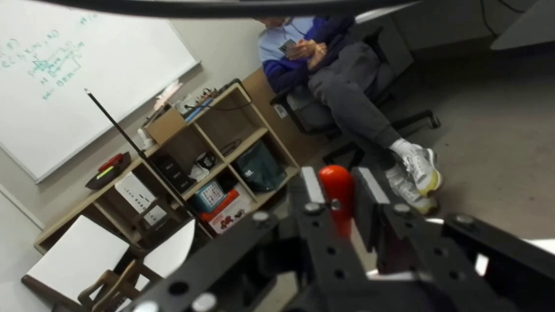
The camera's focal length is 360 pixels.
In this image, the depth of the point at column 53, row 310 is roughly 5.1 ft.
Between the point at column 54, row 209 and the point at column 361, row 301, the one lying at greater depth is the point at column 54, row 209.
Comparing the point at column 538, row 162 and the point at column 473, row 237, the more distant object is the point at column 538, row 162.
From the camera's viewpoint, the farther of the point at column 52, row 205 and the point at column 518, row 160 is the point at column 52, row 205.
